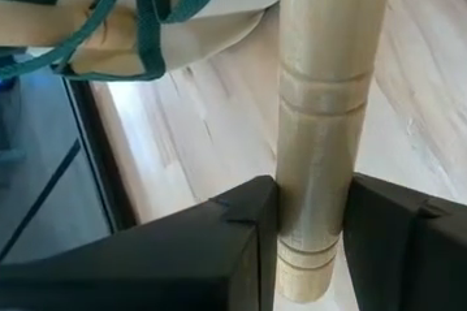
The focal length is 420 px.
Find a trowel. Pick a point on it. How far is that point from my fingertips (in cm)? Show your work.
Where the fingertips would meet: at (303, 197), depth ≈ 11.0 cm
Trowel: at (324, 81), depth ≈ 7.6 cm
Ahead = object depth − fingertip depth = 7.6 − 11.0 = -3.4 cm
Right of the fingertips ≈ 0.1 cm
Down from the fingertips ≈ -2.7 cm
Straight-line distance = √(ahead² + right² + down²) = √((-3.4)² + 0.1² + (-2.7)²) = 4.3 cm
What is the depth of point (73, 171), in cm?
254.9
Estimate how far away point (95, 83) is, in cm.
42.3
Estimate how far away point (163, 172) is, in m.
0.35
